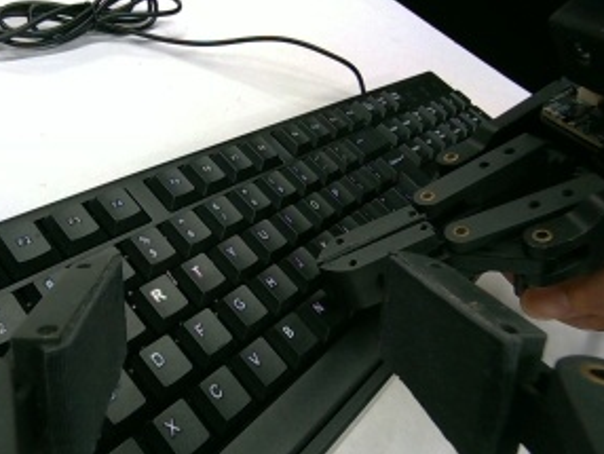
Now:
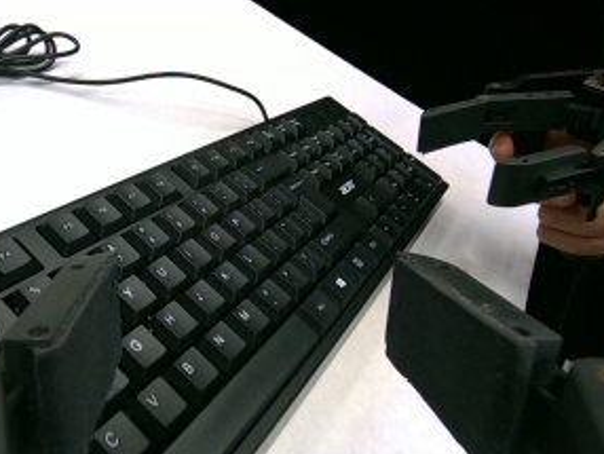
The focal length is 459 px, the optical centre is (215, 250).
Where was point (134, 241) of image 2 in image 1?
[234, 203]
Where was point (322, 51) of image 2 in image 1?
[422, 24]
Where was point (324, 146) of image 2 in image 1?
[425, 123]
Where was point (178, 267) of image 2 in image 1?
[276, 232]
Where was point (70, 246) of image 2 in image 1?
[175, 201]
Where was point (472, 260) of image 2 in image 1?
hidden
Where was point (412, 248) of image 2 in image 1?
hidden
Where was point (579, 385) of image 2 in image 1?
on the gripper
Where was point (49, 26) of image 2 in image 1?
out of view
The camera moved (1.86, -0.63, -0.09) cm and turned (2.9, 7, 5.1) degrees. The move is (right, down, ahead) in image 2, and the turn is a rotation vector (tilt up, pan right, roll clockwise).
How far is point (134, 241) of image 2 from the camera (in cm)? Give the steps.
Same point in image 1: (234, 203)
Lens distortion: small
Corrected for the turn = (234, 203) rotated by (-2.9, -7, -5.1) degrees = (175, 227)
Shift in x = 175 - 134 = 41 px
Pixels from centre = 175 - 215 = -40 px
Depth = (focal length * move right - pixels from centre * move ahead) / shift = (459 * 1.86 - (-40) * (-0.09)) / 41 = (853.74 - 3.6) / 41 = 850.14 / 41 = 20.7 cm
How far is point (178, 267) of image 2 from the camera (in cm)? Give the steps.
Same point in image 1: (276, 232)
Lens distortion: small
Corrected for the turn = (276, 232) rotated by (-2.9, -7, -5.1) degrees = (219, 252)
Shift in x = 219 - 178 = 41 px
Pixels from centre = 219 - 215 = 4 px
Depth = (focal length * move right - pixels from centre * move ahead) / shift = (459 * 1.86 - 4 * (-0.09)) / 41 = (853.74 - (-0.36)) / 41 = 854.1 / 41 = 20.8 cm
